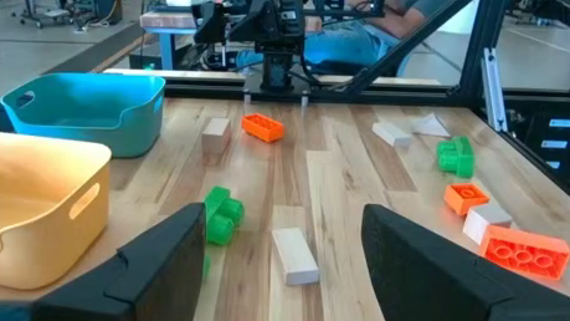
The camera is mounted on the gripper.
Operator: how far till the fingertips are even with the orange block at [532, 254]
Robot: 0.213 m
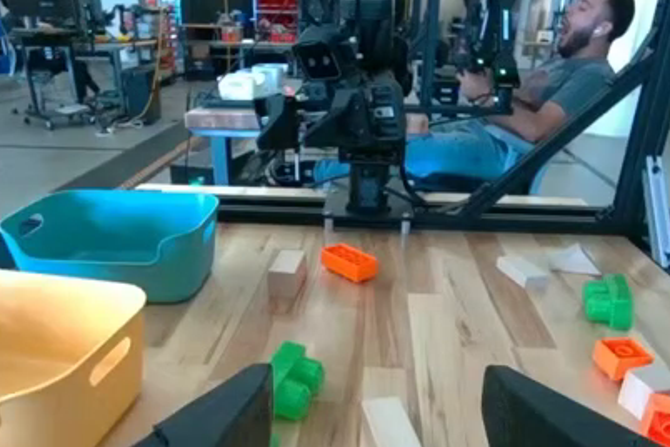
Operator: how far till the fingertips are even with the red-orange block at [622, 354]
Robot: 0.305 m
